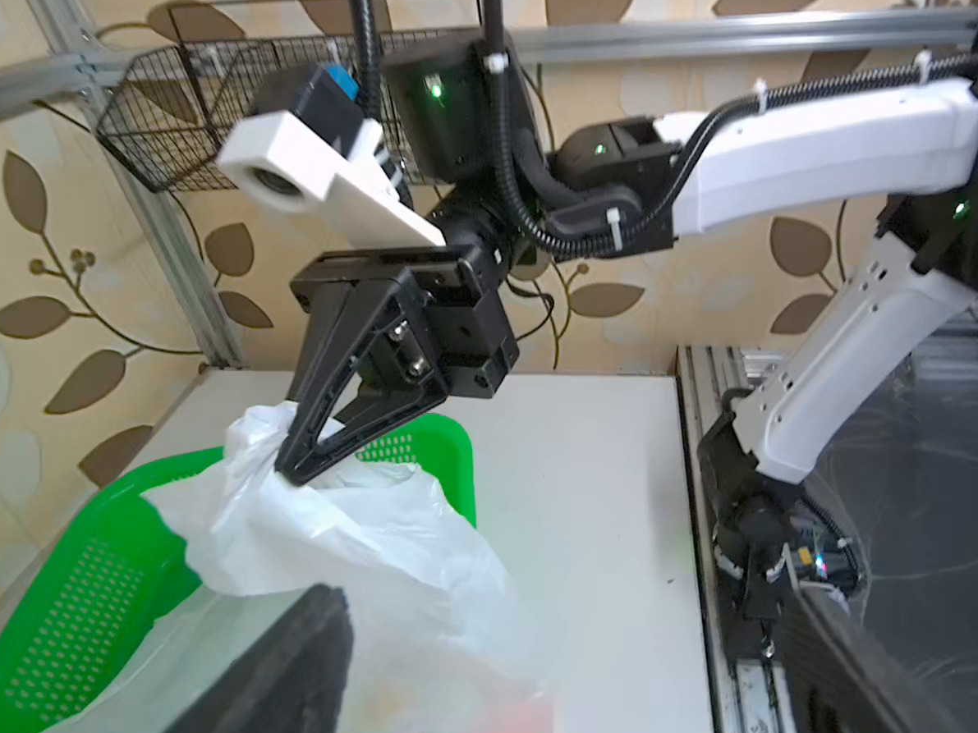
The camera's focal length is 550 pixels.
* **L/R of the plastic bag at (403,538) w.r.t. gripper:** left
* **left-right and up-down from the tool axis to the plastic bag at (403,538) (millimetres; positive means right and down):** (-71, 104)
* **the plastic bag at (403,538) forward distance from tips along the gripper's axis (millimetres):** 106
